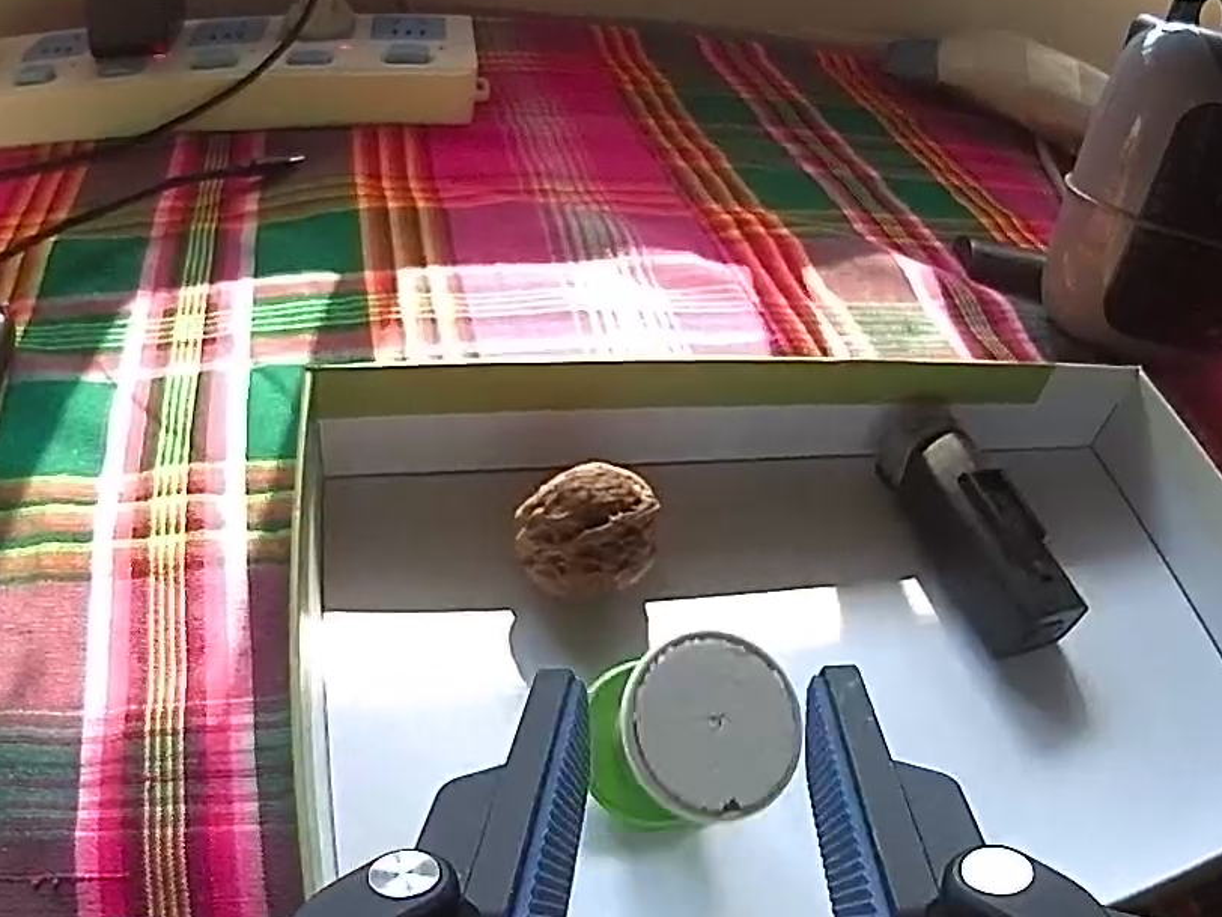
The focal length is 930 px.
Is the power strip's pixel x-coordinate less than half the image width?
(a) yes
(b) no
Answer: (a)
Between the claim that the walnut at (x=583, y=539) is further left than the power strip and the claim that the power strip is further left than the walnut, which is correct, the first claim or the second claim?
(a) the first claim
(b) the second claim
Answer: (b)
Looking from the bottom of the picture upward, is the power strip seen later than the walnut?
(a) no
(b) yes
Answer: (b)
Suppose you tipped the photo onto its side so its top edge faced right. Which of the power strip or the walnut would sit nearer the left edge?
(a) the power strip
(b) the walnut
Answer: (b)
